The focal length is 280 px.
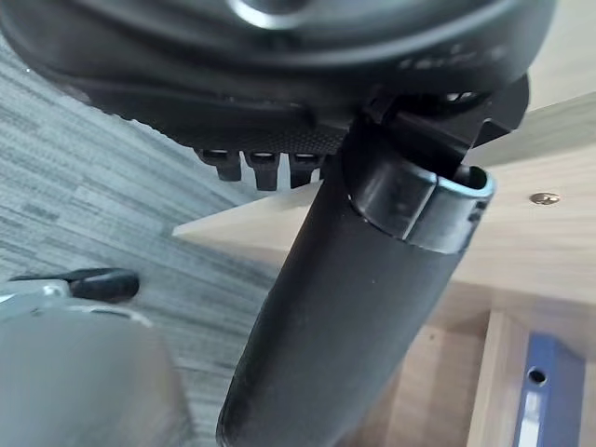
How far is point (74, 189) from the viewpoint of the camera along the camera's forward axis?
20.09 inches

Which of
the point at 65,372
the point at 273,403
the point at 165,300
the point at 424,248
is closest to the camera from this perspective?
the point at 424,248

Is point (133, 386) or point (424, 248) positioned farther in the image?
point (133, 386)

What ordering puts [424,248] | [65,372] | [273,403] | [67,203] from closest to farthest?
[424,248] → [273,403] → [65,372] → [67,203]

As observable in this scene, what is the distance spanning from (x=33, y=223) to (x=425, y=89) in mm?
658

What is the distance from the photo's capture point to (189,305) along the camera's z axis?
61.7cm

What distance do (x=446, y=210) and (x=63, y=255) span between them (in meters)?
0.65

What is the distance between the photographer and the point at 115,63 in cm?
4.1

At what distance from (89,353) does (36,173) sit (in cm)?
52.2

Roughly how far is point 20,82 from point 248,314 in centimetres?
62.1

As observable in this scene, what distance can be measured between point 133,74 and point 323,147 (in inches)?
2.08

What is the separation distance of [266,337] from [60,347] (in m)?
0.14

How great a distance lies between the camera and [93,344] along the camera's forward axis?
15.2 cm

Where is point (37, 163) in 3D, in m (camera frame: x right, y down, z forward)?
(-0.475, -0.133, 0.482)

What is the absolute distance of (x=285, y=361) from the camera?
0.204 feet

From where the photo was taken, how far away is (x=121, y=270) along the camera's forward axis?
1.787ft

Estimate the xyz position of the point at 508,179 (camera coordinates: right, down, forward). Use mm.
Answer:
(72, -21, 100)

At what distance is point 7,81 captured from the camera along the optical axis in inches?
18.08

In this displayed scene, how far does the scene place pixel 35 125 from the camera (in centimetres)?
48.1

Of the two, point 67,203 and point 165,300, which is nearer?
point 67,203

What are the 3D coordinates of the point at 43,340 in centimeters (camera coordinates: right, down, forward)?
(-13.7, 5.2, 14.2)

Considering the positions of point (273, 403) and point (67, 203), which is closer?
point (273, 403)

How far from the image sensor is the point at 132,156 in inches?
22.21
